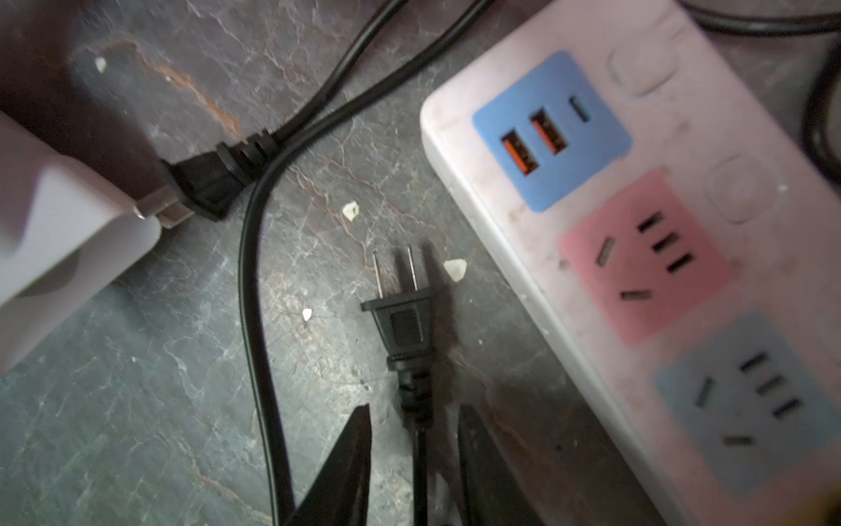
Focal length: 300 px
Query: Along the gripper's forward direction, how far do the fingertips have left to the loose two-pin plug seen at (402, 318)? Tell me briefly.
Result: Approx. 0.7 inches.
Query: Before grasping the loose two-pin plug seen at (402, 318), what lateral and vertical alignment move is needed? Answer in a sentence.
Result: That's 0.2 inches to the left and 1.0 inches up.
